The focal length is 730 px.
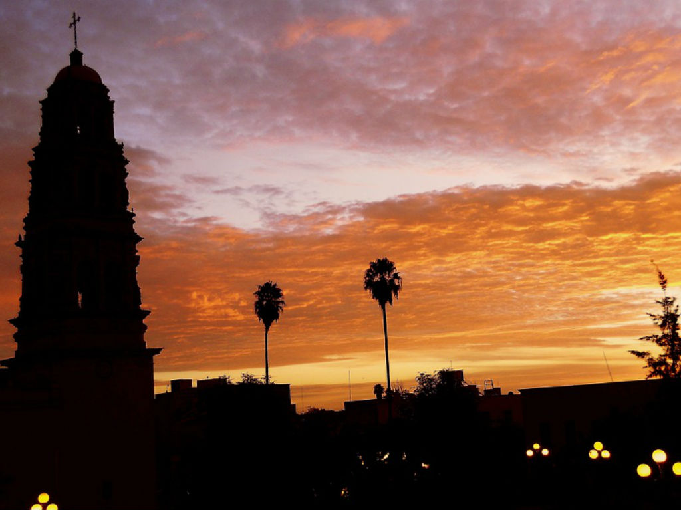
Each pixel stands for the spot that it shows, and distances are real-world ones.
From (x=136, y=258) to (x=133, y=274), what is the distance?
100cm

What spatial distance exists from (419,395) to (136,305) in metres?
29.6

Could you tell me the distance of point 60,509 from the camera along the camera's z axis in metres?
37.5

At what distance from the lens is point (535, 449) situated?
45281 mm

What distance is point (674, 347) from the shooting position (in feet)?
184

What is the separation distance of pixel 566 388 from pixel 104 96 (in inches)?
1583

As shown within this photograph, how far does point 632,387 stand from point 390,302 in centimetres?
2761

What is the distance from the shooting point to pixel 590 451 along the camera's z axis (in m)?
33.2

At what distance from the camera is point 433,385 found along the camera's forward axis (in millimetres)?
68062

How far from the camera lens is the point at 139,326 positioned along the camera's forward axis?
41719 millimetres

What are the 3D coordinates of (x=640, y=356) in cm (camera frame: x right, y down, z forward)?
(2375, 801, 5753)

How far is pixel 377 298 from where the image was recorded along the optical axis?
76500 millimetres

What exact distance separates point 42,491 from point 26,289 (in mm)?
11455

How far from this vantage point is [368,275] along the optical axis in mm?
77188

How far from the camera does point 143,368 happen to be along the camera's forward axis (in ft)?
137

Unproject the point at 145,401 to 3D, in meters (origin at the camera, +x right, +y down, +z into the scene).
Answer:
(-11.12, 8.37, 41.50)

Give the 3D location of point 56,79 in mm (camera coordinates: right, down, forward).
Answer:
(-16711, -10320, 42656)
